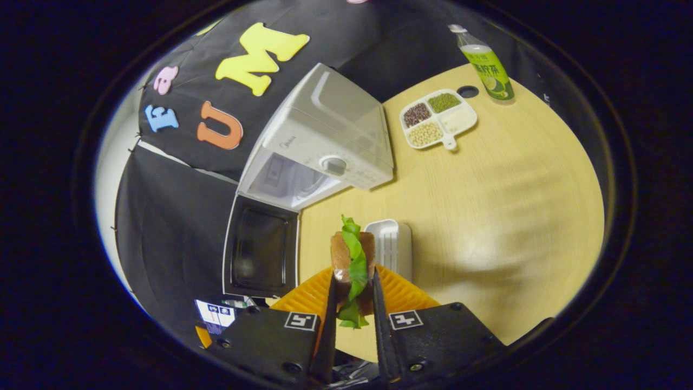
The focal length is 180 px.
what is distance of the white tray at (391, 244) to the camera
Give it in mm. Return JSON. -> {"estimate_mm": 277}
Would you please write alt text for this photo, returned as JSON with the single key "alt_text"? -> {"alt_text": "Fisheye view of a gripper holding food with green lettuce near an open white microwave on a wooden table."}
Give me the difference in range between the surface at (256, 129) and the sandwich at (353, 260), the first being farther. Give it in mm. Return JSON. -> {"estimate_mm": 556}
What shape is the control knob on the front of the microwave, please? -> The knob is round.
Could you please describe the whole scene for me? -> A gripper with orange fingers is holding a sandwich-like item with green lettuce above a light wooden table. On the table are a white microwave with its door open, a white container, a divided dish of beans or grains, and a green-labelled bottle. Colourful letters decorate the black backdrop behind.
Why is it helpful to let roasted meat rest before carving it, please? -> Resting helps the meat keep more of its juices when it is cut.
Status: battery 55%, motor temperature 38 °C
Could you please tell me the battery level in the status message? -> The battery is at 55%.
